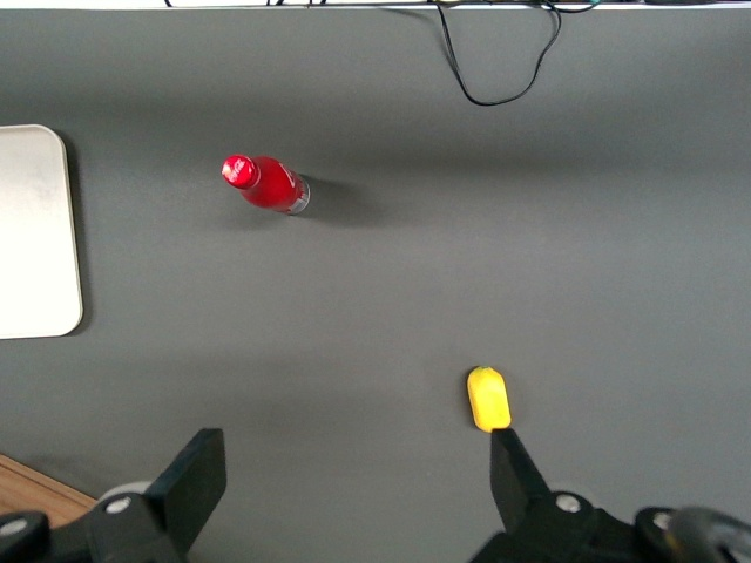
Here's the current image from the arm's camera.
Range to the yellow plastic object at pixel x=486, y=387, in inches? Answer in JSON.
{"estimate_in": 22.7}
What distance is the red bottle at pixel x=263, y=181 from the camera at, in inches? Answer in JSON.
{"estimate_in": 16.8}
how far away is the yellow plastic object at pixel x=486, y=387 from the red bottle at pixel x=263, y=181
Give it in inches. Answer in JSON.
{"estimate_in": 14.2}
